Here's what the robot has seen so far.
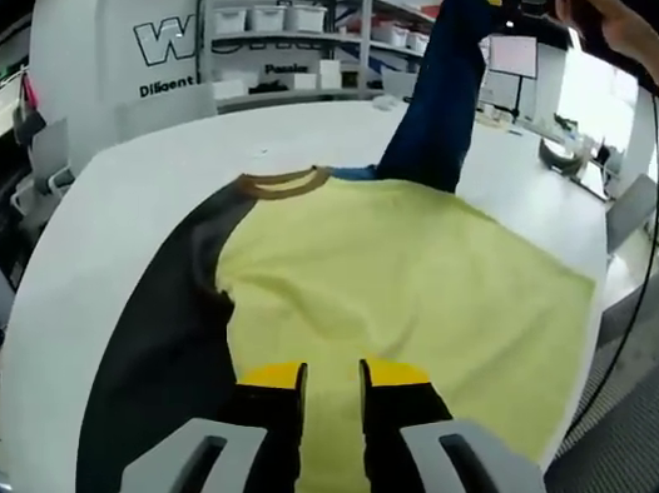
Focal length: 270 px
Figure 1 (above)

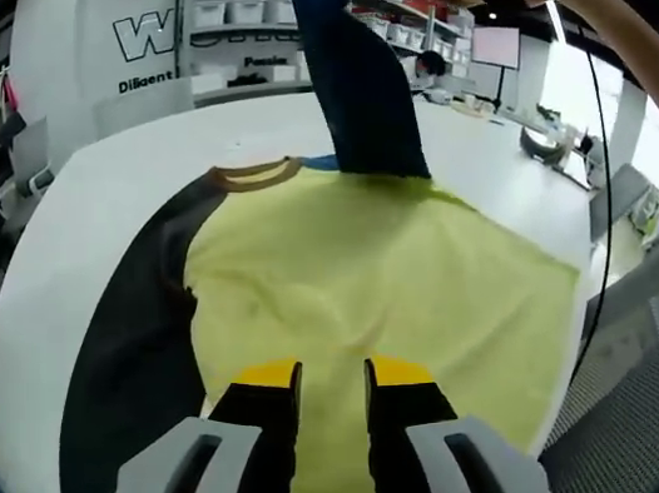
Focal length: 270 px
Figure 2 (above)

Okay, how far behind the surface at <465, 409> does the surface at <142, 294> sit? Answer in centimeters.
5.1 cm.
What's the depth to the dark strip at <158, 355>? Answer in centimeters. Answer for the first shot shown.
15.4 cm.
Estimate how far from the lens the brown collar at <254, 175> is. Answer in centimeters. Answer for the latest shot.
34.6 cm.
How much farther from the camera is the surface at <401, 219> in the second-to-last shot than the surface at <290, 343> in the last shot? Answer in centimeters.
14.0 cm.
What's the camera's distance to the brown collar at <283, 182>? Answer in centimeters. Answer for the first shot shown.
36.3 cm.
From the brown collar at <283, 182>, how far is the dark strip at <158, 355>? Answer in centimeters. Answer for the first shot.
27.7 cm.
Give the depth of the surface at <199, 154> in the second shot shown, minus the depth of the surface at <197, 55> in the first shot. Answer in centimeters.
-134.6 cm.
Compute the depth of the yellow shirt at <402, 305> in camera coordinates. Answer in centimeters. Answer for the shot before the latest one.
20.1 cm.
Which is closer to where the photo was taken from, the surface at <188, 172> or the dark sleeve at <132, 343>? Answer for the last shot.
The dark sleeve at <132, 343>.
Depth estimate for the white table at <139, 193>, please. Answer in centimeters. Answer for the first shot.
36.2 cm.
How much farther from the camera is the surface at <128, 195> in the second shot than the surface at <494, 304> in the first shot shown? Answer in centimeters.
11.2 cm.
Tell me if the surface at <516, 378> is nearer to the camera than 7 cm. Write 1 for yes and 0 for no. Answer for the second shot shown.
0
